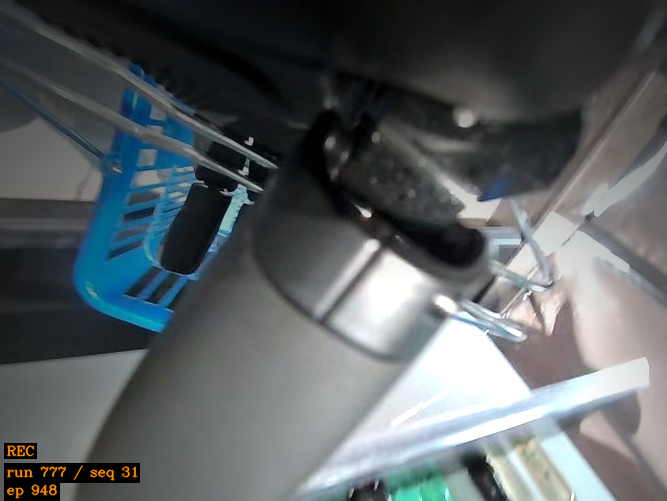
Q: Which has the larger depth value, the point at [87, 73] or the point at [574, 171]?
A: point at [574, 171]
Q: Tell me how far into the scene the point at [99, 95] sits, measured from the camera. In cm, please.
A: 49.4
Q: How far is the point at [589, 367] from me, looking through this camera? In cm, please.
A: 90.9
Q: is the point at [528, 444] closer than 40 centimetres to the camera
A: No.
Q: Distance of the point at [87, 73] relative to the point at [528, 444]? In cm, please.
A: 107.8
